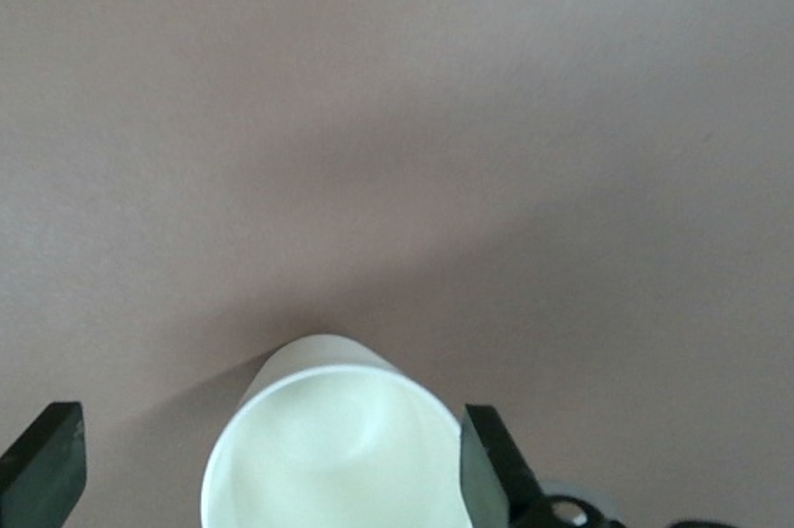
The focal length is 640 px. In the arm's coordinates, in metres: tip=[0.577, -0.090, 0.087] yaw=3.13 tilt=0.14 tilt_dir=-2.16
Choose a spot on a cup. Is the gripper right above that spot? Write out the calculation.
Cup: pixel (330, 487)
Going straight down, the gripper lands at: (270, 375)
Gap right in the picture ≈ 0.023 m
Gap up in the picture ≈ -0.046 m
Picture right, in the arm's axes = (cos(yaw), sin(yaw)) = (cos(3.13), sin(3.13)) = (-1.000, 0.012)
Picture up, in the arm's axes = (-sin(yaw), cos(yaw)) = (-0.012, -1.000)
Move = gap right * picture right + gap up * picture up = 0.023 * (-1.000, 0.012) + (-0.046) * (-0.012, -1.000) = (-0.022, 0.046) m
Target = tip + move = (0.577, -0.090) + (-0.022, 0.046) = (0.555, -0.044) m
Distance to move = sqrt((-0.022)^2 + 0.046^2) = 0.051 m
Lined up (within 0.02 m)? 0.051 >= 0.02, so no
